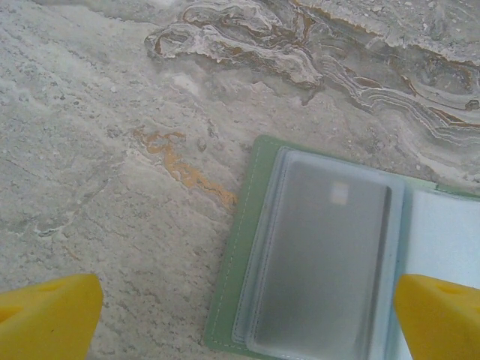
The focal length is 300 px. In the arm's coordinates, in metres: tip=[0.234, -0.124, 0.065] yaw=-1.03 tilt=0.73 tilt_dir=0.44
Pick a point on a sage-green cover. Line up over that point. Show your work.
Sage-green cover: at (238, 251)
Spot straight below the gripper: (237, 281)
Error right in the image ≈ 0.000 m
Error up in the image ≈ 0.014 m
Image right, in the arm's axes = (cos(yaw), sin(yaw)) = (cos(-1.03), sin(-1.03)) = (0.515, -0.857)
Image up, in the arm's axes = (-sin(yaw), cos(yaw)) = (0.857, 0.515)
Move = error right × image right + error up × image up = 0.000 × (0.515, -0.857) + 0.014 × (0.857, 0.515) = (0.012, 0.007) m
Target = tip + move = (0.234, -0.124) + (0.012, 0.007) = (0.246, -0.117) m
Distance to move = √(0.012² + 0.007²) = 0.014 m
Lined up before the move (within 0.02 m)? 0.014 < 0.02, so yes
